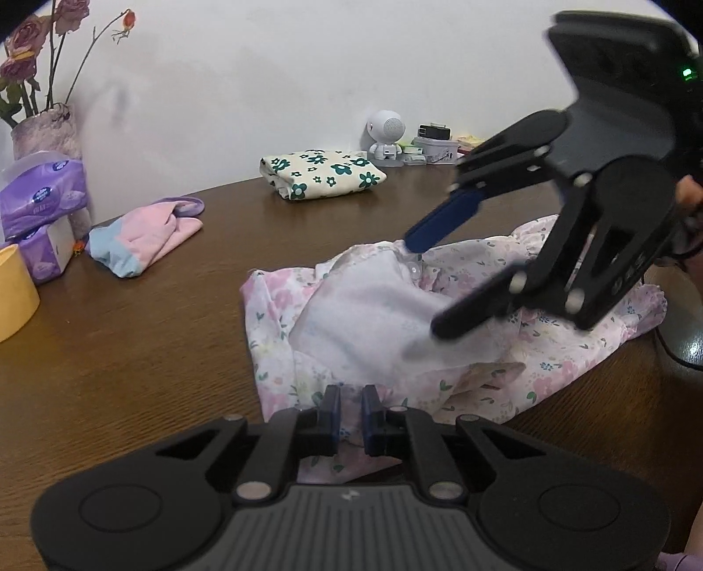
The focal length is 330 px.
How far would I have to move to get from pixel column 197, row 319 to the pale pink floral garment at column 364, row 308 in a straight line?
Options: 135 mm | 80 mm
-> 135 mm
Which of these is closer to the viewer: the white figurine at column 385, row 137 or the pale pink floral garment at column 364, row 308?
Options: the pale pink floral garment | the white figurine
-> the pale pink floral garment
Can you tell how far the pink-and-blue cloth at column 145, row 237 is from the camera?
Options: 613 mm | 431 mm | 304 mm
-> 304 mm
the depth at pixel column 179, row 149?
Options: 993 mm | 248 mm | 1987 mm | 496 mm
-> 496 mm
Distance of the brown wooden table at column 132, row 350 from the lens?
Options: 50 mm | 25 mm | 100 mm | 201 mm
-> 201 mm
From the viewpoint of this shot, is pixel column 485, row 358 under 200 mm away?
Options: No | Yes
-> Yes
